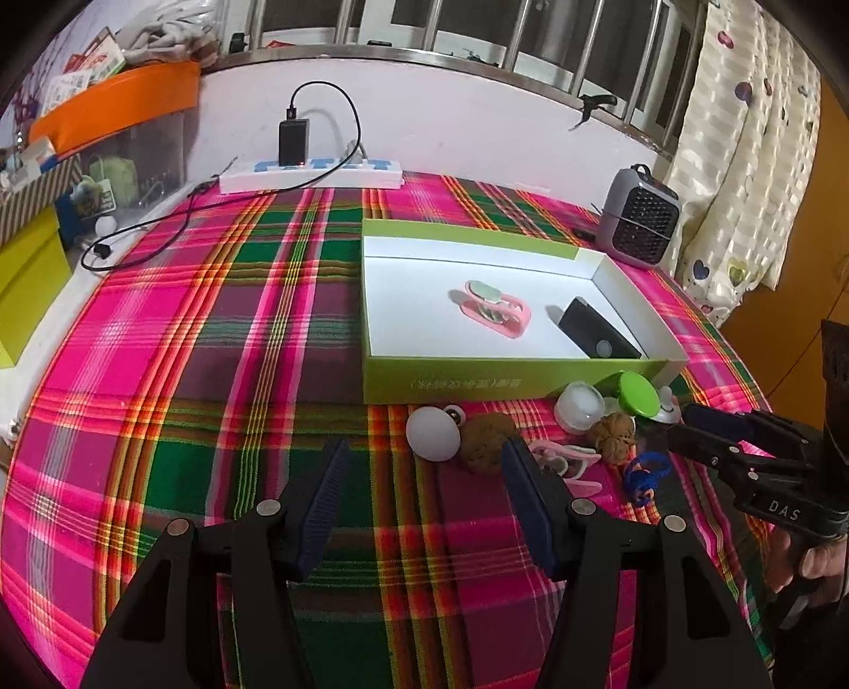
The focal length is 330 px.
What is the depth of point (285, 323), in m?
0.195
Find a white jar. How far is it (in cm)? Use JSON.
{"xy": [581, 408], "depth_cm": 16.5}
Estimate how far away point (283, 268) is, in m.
0.234
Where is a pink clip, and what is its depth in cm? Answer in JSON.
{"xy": [496, 307], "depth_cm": 21.0}
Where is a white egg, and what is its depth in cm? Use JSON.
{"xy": [433, 435], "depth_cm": 13.7}
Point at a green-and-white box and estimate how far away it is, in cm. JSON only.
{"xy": [510, 378], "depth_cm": 16.6}
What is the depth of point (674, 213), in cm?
31.5
